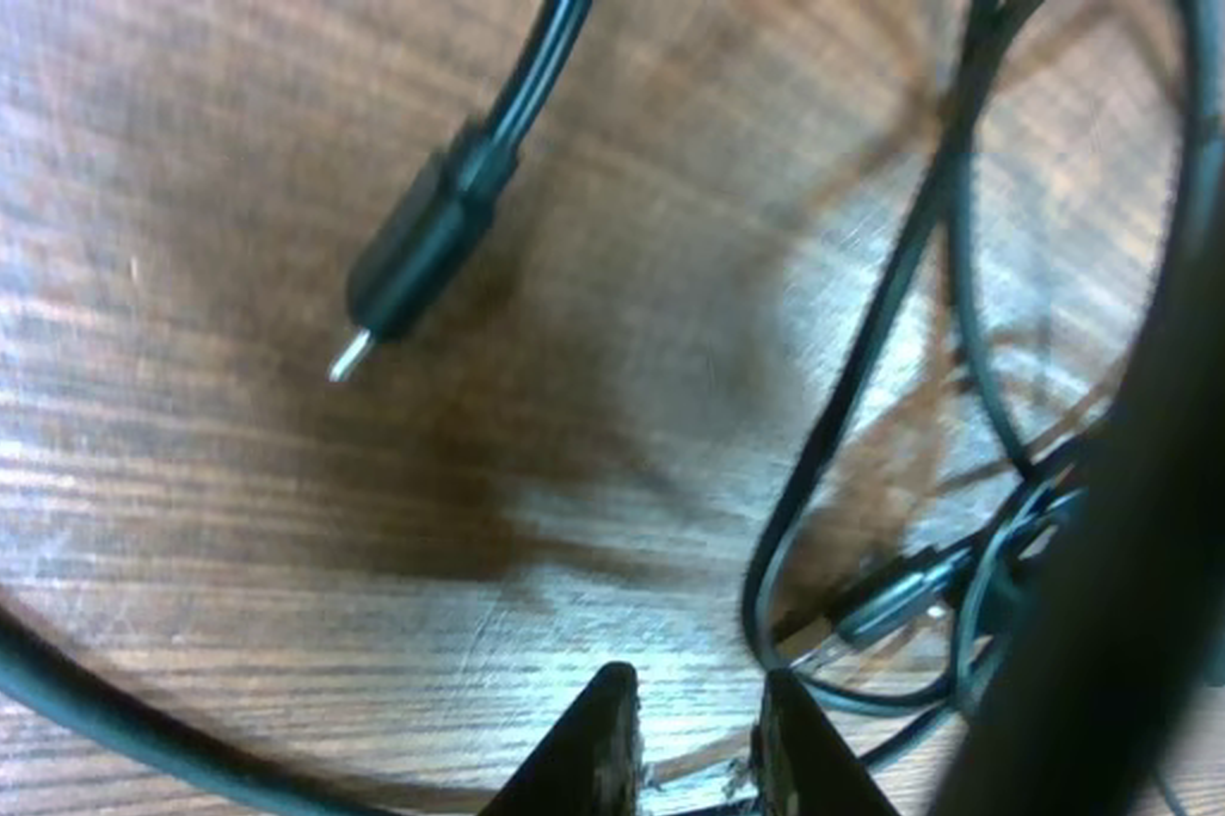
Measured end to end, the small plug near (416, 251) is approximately 3.0 centimetres.
